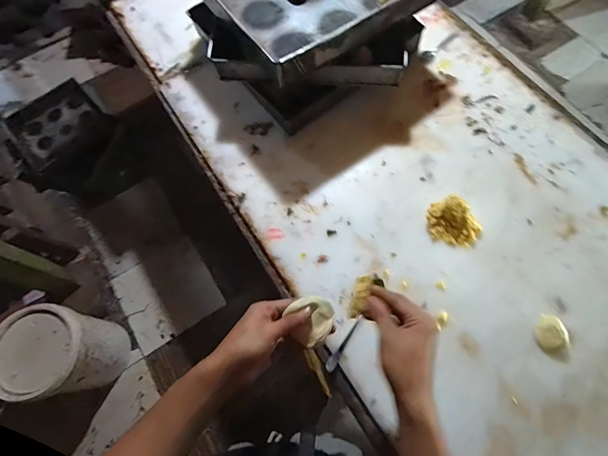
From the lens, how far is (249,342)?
46.5cm

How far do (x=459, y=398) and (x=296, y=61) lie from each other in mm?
664

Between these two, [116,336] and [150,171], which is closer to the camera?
[116,336]

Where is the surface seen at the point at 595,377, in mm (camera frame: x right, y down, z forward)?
(505, 259, 592)

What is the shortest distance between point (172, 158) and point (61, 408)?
4.181ft

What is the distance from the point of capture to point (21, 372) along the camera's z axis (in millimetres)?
1276

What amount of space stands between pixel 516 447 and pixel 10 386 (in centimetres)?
144.9

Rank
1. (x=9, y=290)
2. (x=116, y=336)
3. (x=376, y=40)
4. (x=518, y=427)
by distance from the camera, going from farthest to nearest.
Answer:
(x=9, y=290) > (x=116, y=336) > (x=376, y=40) > (x=518, y=427)

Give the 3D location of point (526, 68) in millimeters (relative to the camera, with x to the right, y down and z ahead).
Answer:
(1246, -891, 1947)

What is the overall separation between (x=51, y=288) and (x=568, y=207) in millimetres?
1810

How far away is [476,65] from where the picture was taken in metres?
0.867

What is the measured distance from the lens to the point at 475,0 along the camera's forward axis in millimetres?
2167

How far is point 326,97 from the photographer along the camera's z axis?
0.804 m

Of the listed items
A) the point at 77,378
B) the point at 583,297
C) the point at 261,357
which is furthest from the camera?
the point at 77,378

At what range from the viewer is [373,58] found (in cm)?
76.5

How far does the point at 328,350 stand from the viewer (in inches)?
25.84

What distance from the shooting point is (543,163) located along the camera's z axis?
0.752 m

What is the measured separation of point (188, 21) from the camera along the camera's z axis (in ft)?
3.282

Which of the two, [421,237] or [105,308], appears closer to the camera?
[421,237]

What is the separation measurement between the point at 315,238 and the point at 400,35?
463 millimetres

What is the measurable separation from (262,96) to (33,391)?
46.80 inches

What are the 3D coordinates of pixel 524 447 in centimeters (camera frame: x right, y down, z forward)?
(35.8, 35.6, 56.6)

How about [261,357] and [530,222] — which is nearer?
[261,357]
